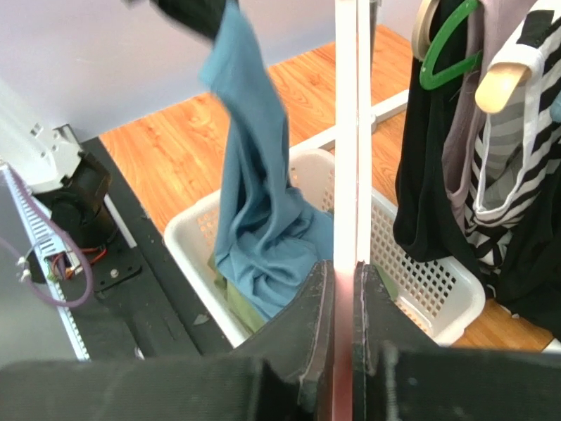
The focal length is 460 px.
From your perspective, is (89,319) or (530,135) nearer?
(530,135)

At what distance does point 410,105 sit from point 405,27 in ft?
2.485

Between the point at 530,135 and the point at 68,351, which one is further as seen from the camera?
the point at 68,351

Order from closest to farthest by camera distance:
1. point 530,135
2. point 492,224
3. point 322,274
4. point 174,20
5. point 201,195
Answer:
1. point 322,274
2. point 530,135
3. point 174,20
4. point 492,224
5. point 201,195

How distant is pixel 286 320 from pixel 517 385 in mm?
66

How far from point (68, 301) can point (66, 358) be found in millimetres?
90

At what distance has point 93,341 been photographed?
62.7 centimetres

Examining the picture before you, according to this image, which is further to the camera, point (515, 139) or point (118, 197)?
point (118, 197)

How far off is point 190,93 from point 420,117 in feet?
2.361

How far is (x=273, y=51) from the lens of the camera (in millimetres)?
1066

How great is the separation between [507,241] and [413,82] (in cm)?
26.8

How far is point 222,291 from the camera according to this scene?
23.05 inches

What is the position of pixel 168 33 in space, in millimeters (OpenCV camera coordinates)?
(-213, -344, 923)

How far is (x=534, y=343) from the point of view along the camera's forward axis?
55.7 centimetres

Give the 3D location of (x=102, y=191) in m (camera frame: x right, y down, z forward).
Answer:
(-0.243, -0.026, 0.668)

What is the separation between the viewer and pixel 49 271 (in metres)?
0.705

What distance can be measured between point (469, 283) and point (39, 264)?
0.612 metres

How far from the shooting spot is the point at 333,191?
0.695 m

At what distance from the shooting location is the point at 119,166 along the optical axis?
33.61 inches

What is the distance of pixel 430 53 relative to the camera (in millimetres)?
337

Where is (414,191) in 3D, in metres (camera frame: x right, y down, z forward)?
(0.142, -0.020, 0.463)

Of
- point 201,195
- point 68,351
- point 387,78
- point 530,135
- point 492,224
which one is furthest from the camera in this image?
point 387,78

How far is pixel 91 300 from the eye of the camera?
668mm
